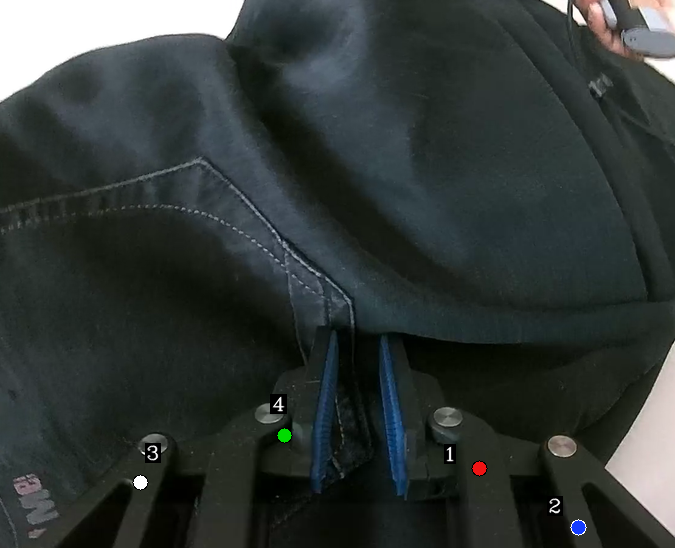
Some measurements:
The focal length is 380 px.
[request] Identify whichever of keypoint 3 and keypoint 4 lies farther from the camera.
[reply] keypoint 4
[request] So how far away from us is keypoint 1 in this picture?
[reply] 63 millimeters
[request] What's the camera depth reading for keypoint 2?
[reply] 45 millimeters
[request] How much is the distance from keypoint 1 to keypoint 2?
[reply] 24 millimeters
